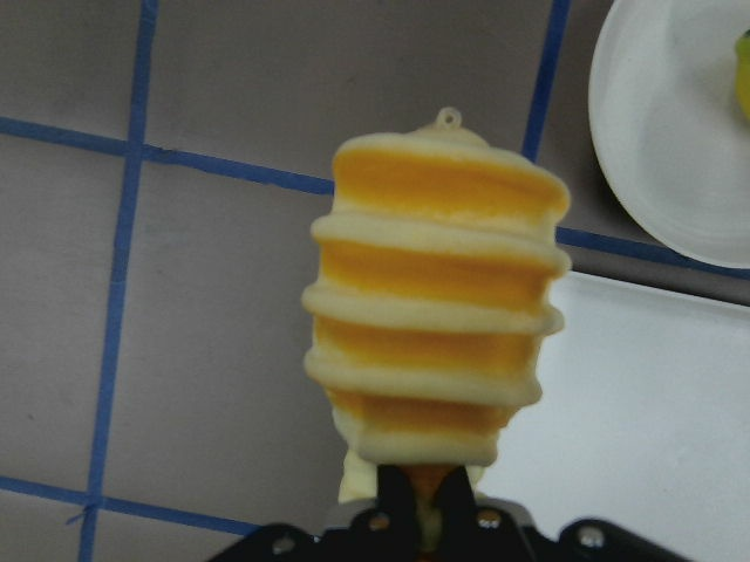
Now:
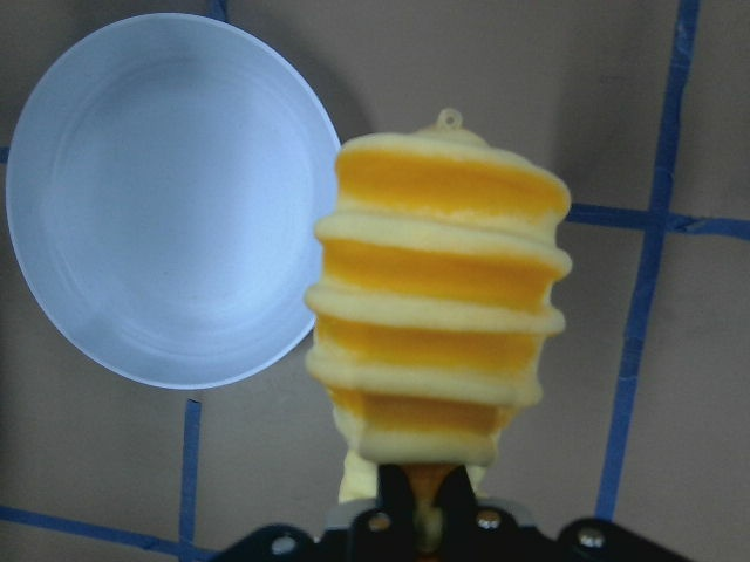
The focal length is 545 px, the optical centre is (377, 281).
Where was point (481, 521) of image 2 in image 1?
on the gripper
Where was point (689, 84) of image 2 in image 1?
[156, 36]
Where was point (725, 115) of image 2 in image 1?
[185, 65]
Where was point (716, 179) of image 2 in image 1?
[180, 119]
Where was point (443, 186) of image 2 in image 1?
moved
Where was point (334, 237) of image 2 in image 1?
moved
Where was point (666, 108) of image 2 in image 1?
[138, 54]
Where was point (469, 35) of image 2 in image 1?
out of view
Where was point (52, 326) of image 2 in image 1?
out of view
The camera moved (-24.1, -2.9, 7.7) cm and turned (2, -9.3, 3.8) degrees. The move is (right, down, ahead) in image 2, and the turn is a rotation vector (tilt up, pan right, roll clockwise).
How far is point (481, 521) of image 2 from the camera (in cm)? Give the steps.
In image 1: it moves with the camera, so can't triangulate
Estimated depth ≈ 11.2 cm
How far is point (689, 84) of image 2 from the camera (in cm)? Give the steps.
In image 1: (156, 36)
Lens distortion: small
With the camera's turn undone = (156, 36) rotated by (-2, 9.3, -3.8) degrees = (242, 82)
Parallax in x = 242 − 689 = -447 px
Pixels from centre = 242 − 377 = -135 px
Depth = (focal length × move right − pixels from centre × move ahead) ÷ parallax = (545 × (-24.1) − (-135) × 7.7) ÷ (-447) = (-13134.5 − (-1039.5)) ÷ (-447) = -12095 ÷ (-447) = 27.1 cm
